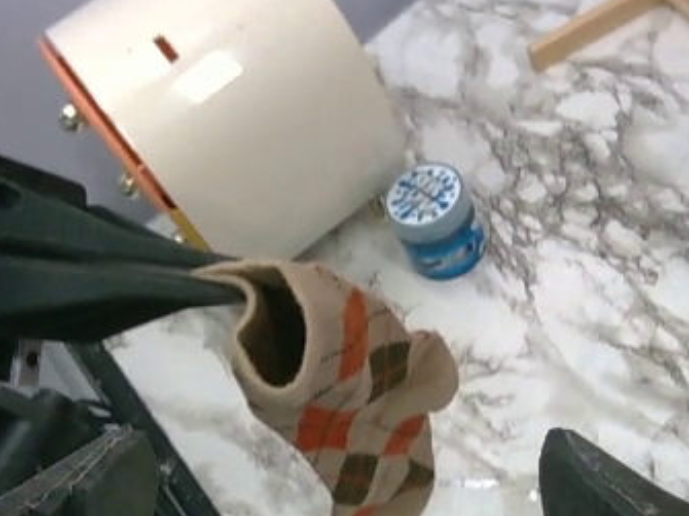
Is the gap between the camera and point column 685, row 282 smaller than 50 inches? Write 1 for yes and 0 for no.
1
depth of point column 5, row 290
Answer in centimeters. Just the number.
24.3
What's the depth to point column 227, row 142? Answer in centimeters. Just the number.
54.8
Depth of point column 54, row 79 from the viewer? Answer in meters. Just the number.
0.758
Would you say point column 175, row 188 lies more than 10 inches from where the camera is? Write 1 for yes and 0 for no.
1
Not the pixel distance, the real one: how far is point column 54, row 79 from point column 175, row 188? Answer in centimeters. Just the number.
28.9
